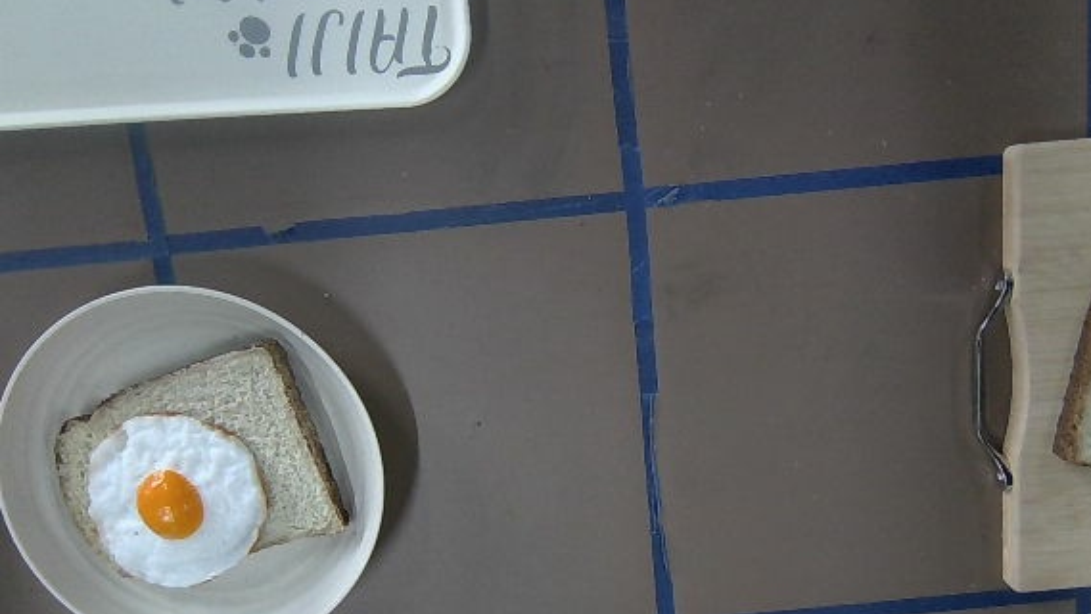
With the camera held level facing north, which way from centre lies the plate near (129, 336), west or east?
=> west
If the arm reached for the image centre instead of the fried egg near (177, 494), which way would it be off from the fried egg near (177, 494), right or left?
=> right
